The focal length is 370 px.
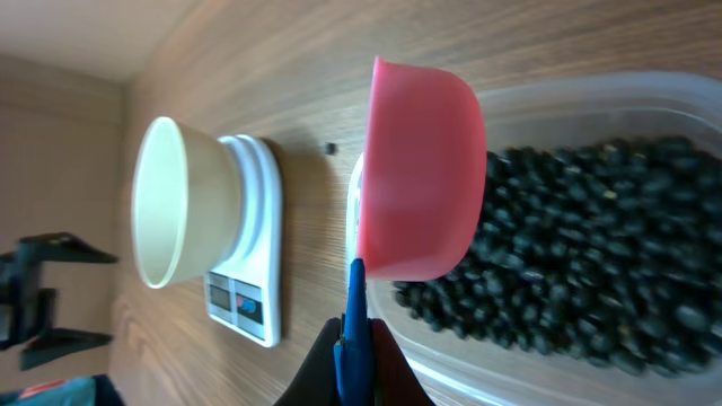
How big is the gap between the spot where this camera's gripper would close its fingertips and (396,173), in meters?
0.046

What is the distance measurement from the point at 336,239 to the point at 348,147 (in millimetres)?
80

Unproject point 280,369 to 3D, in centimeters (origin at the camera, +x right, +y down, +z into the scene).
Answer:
(-7.8, 17.0, 37.1)

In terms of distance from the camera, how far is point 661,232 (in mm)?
137

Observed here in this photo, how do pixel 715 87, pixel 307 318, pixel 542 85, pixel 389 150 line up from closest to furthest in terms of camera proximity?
pixel 389 150 < pixel 715 87 < pixel 542 85 < pixel 307 318

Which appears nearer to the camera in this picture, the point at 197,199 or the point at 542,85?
the point at 542,85

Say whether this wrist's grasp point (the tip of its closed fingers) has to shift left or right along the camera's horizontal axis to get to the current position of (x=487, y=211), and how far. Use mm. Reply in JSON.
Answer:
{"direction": "right", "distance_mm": 64}

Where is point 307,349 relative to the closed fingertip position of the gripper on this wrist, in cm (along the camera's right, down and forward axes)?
(-4.6, 10.2, 24.6)

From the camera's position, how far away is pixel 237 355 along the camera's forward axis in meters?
0.439

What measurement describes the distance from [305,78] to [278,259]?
182 millimetres

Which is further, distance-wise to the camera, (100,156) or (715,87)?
(100,156)

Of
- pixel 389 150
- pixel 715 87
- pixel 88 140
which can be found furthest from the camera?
pixel 88 140

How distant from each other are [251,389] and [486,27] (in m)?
0.423

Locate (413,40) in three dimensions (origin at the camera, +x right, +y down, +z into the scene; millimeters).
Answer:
(41, -118, 264)

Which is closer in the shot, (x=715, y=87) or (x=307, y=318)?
(x=715, y=87)

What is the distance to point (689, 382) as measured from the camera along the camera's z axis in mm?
142

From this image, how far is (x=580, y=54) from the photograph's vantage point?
0.607 ft

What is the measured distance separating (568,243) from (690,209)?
4.3 centimetres

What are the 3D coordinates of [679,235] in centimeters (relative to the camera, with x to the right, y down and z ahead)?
(11.8, 1.2, 13.2)

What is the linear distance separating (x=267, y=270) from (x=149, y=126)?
595 mm

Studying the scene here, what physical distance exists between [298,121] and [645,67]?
277 mm

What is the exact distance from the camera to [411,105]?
0.351 ft

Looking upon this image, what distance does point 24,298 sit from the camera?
384 mm

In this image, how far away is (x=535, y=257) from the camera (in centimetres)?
16.7

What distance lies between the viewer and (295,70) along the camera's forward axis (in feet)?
1.229

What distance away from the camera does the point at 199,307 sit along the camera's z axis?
0.534 m

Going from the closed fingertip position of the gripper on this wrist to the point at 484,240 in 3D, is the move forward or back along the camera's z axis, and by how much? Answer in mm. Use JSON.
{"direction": "forward", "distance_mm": 83}
